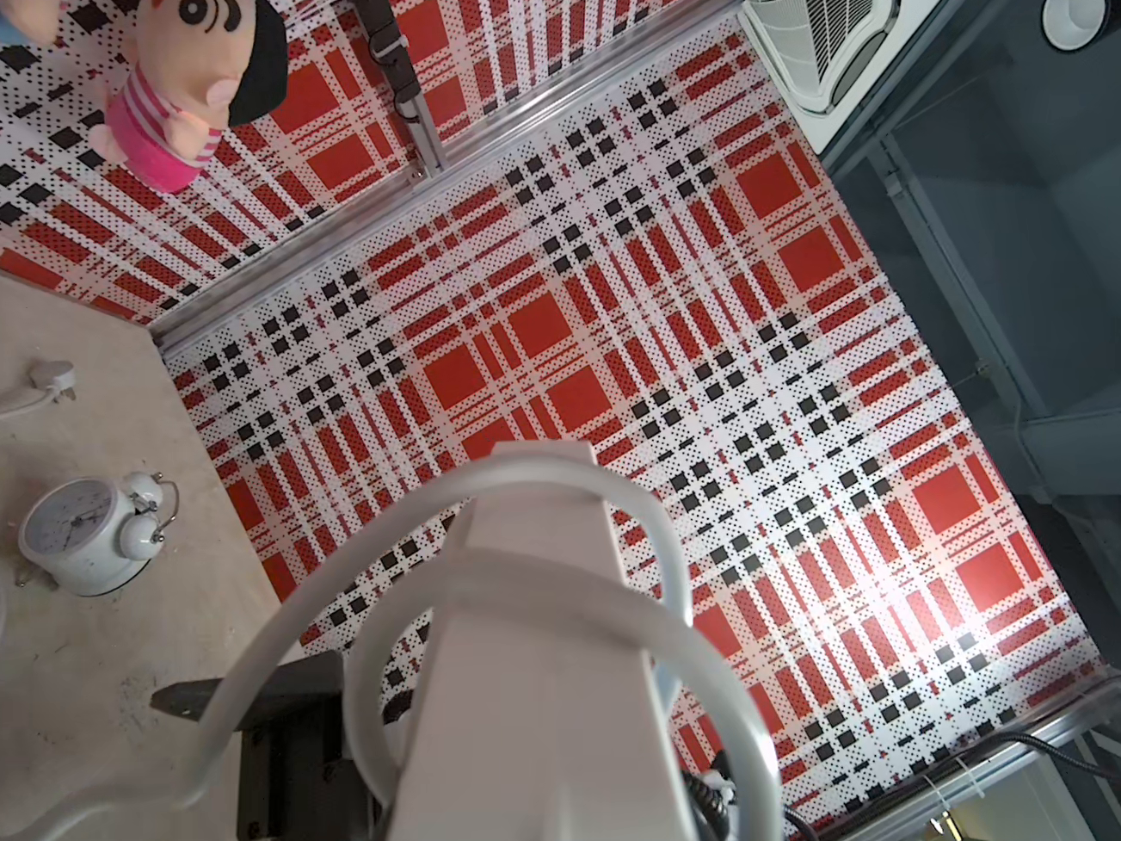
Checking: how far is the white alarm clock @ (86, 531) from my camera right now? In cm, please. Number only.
44.9

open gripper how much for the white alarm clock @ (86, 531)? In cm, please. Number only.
9.4

